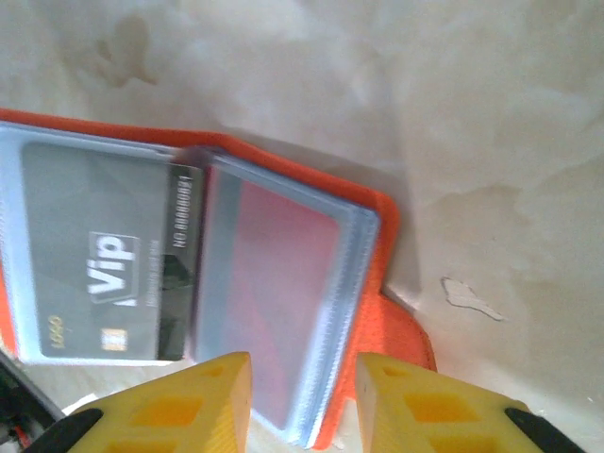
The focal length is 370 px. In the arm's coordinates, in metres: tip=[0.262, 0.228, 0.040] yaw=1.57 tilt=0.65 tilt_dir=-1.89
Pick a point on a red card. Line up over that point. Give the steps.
Red card: pixel (274, 283)
Where the gripper would land: (350, 331)
Gap right in the image ≈ -0.024 m
Gap up in the image ≈ 0.011 m
Image right, in the arm's axes = (cos(yaw), sin(yaw)) = (cos(1.57), sin(1.57)) = (0.001, 1.000)
Image up, in the arm's axes = (-sin(yaw), cos(yaw)) = (-1.000, 0.001)
Move = gap right · image right + gap up · image up = -0.024 · (0.001, 1.000) + 0.011 · (-1.000, 0.001) = (-0.011, -0.024) m
New position = tip + move = (0.262, 0.228) + (-0.011, -0.024) = (0.251, 0.204) m
Distance to move = √((-0.011)² + (-0.024)²) = 0.026 m
Lined up to begin with (within 0.02 m)? 0.026 ≥ 0.02, so no
